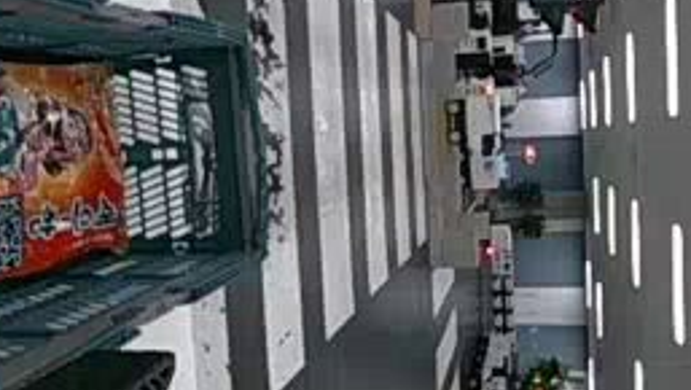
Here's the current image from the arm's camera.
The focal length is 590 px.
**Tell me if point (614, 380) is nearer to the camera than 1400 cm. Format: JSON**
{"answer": true}

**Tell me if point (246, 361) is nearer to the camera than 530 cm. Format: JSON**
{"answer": true}

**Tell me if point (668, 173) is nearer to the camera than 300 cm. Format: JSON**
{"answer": false}

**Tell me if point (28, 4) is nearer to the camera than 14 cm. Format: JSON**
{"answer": false}

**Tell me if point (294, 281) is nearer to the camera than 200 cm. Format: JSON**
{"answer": false}

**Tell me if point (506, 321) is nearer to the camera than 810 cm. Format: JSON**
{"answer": false}

